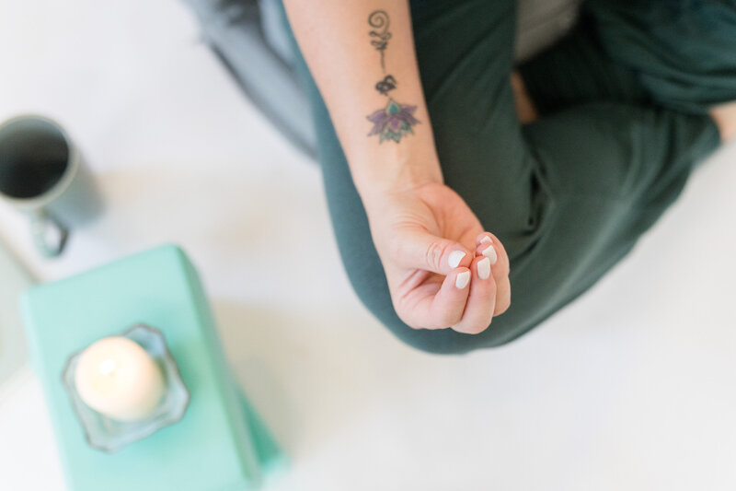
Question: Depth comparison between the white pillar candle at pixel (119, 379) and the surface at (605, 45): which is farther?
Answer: The surface at (605, 45) is farther.

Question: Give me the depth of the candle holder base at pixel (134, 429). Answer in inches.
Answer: 25.0 in or so.

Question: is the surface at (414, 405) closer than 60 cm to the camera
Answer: No

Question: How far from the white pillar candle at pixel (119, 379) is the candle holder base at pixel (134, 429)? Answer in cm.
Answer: About 5.8 cm, straight-line.

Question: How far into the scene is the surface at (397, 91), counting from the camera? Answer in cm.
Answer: Around 64.2 cm.

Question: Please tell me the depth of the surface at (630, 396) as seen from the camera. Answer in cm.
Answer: Close to 85.8 cm.

